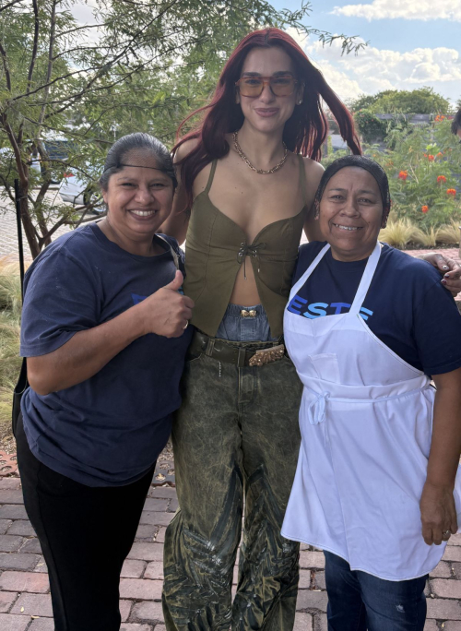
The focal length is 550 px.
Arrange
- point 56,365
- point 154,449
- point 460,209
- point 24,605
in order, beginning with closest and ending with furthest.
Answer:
point 56,365 < point 154,449 < point 24,605 < point 460,209

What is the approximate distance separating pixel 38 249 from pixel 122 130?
1.12 metres

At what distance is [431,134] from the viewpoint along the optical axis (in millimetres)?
11680

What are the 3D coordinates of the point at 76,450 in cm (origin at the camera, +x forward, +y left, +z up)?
(172, 48, -42)

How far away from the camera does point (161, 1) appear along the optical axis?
10.4ft

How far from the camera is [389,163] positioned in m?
11.2

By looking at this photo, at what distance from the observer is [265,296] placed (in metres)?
2.04

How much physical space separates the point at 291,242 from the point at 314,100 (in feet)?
2.09

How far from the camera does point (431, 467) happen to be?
172 centimetres

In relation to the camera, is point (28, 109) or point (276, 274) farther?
point (28, 109)

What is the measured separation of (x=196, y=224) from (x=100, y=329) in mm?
676

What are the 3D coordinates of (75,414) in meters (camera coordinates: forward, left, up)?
(1.72, 0.49, -0.31)

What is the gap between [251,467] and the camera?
2.16 m

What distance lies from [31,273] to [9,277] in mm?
5967

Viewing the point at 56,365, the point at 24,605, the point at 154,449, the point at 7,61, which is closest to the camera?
the point at 56,365

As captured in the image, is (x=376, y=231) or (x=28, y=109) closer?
(x=376, y=231)

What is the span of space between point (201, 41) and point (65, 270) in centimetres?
214

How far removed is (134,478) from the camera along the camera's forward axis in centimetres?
188

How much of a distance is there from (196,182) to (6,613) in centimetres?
212

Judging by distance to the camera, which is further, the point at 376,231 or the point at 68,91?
the point at 68,91

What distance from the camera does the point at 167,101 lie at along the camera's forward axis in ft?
10.8

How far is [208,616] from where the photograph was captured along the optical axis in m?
2.09

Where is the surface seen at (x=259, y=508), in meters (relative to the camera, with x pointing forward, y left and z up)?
(2.17, -0.12, -0.77)
